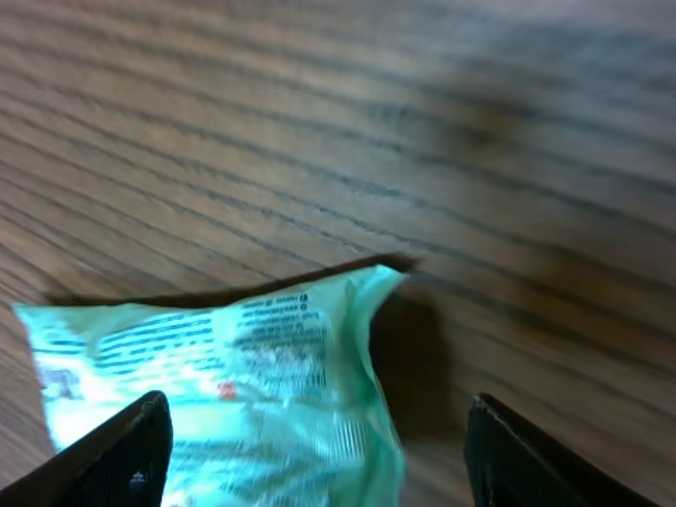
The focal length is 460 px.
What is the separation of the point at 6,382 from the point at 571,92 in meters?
0.215

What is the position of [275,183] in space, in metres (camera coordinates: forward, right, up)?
(0.127, -0.018, 0.019)

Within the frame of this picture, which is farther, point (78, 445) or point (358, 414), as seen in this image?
point (358, 414)

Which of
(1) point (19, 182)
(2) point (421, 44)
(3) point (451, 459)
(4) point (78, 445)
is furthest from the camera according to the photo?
(1) point (19, 182)

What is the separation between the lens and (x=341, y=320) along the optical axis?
0.397 ft

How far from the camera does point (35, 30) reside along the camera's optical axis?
0.450ft

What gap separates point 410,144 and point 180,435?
0.105 m

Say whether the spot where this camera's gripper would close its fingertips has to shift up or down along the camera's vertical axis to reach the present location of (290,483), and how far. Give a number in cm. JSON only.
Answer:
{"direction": "down", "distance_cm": 2.9}

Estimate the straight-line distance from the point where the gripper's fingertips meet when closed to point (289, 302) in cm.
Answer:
3.7

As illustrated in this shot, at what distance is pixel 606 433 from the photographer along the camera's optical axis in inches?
4.65

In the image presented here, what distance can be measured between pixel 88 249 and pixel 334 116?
0.095 metres

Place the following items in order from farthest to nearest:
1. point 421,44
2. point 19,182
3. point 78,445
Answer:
1. point 19,182
2. point 421,44
3. point 78,445

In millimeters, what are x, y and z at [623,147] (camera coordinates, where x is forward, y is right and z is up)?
(104, 63, 24)

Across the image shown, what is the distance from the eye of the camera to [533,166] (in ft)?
0.360

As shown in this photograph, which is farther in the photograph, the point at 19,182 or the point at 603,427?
the point at 19,182

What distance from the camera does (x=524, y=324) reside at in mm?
118

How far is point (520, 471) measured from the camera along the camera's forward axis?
72 mm

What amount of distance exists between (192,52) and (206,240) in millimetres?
53

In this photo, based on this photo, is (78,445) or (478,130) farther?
(478,130)

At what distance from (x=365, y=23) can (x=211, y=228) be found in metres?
0.070

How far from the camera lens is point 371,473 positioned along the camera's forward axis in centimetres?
12.5

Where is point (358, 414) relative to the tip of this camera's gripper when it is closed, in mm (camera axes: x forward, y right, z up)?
(27, 10, -8)

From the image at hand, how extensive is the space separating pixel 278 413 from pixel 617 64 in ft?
0.384

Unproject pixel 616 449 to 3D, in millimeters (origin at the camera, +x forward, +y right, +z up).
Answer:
(118, 70, -50)

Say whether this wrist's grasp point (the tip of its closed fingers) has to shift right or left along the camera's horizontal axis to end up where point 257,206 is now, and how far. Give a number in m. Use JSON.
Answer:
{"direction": "left", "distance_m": 0.018}

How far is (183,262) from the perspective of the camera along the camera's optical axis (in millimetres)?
140

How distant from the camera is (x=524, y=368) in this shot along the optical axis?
120 millimetres
